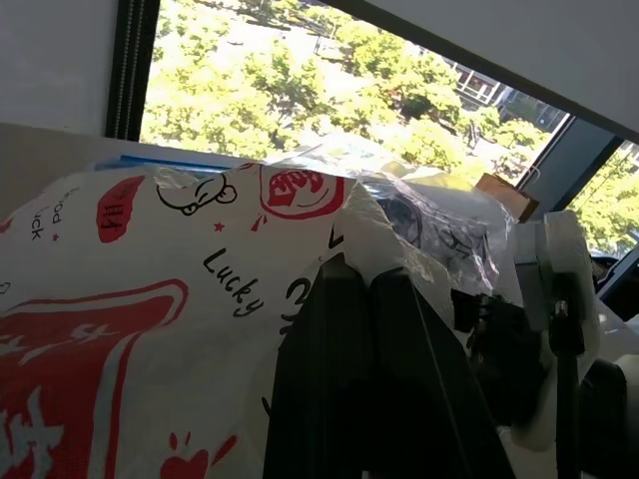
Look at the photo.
**Question:** Which of point column 395, row 325 and point column 131, row 445 is at the greater distance from the camera? Use a full sentence.
**Answer:** For point column 395, row 325 versus point column 131, row 445, the deeper object is point column 131, row 445.

**Question:** what is distance of point column 325, row 268 to the camera
Report lengths in cm. A rough figure will do. Use a full sentence.
**Answer:** The estimated depth of point column 325, row 268 from the camera is 8 cm.

**Question:** How far away does point column 227, row 392 sit from the point where this was shot? Report lengths in cm. A rough figure will do. Use a full sentence.
**Answer:** The image puts point column 227, row 392 at a depth of 10 cm.

